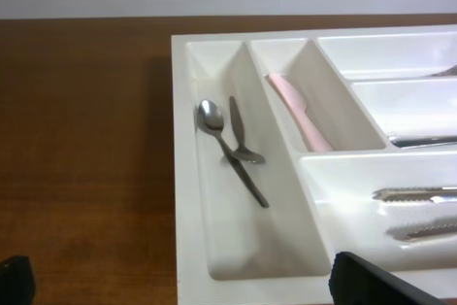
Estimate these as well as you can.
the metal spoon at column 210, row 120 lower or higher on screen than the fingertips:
higher
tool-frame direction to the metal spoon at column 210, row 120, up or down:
down
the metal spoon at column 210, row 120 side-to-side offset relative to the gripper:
right 1.0 inches
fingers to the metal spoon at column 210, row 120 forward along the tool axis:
9.9 inches
